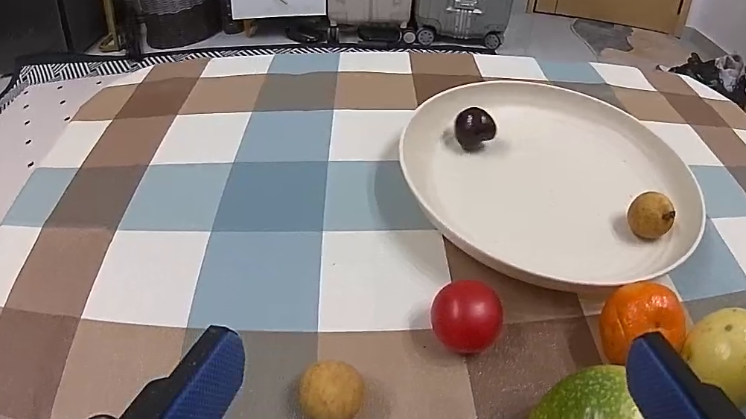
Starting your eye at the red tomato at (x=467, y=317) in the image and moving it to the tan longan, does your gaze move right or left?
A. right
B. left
A. right
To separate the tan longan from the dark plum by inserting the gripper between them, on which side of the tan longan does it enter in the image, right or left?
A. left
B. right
A. left
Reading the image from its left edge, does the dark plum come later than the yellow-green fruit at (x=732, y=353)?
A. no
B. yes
A. no
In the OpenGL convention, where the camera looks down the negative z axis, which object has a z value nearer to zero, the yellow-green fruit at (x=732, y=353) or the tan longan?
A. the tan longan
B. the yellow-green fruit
B. the yellow-green fruit
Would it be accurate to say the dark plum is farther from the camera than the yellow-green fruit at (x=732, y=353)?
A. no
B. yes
B. yes
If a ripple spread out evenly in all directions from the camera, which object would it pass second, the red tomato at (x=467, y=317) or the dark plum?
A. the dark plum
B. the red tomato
A. the dark plum
